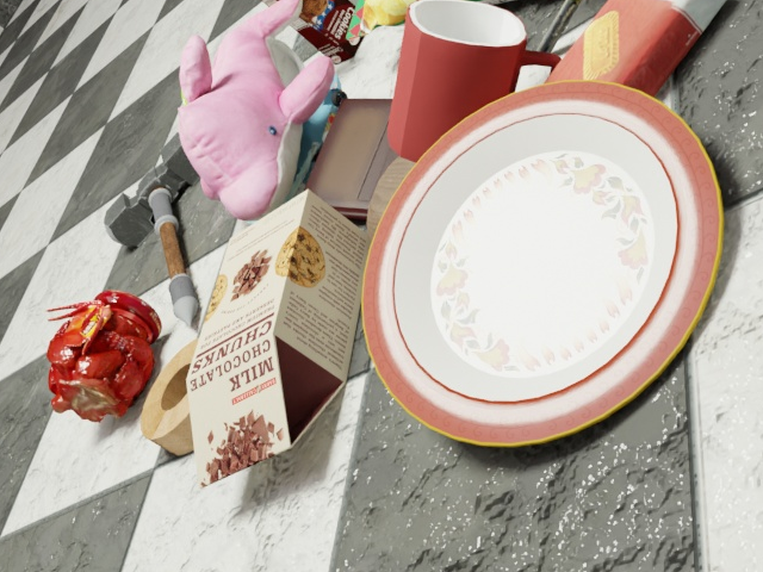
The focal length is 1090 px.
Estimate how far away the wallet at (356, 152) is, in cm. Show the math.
Edges: (389, 99), (335, 208)
True size ≈ 10.3 cm
Apparent size = √((389 − 335)² + (208 − 99)²) = 122 px
Depth = focal length × true size / apparent size = 1090 × 10.3 / 122 = 92.0 cm
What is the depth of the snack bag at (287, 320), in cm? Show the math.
Edges: (306, 189), (223, 478)
True size ≈ 21.8 cm
Apparent size = √((306 − 223)² + (478 − 189)²) = 301 px
Depth = focal length × true size / apparent size = 1090 × 21.8 / 301 = 78.9 cm
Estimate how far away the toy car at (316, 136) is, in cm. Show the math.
Edges: (340, 81), (293, 179)
True size ≈ 10.0 cm
Apparent size = √((340 − 293)² + (179 − 81)²) = 109 px
Depth = focal length × true size / apparent size = 1090 × 10.0 / 109 = 100.0 cm
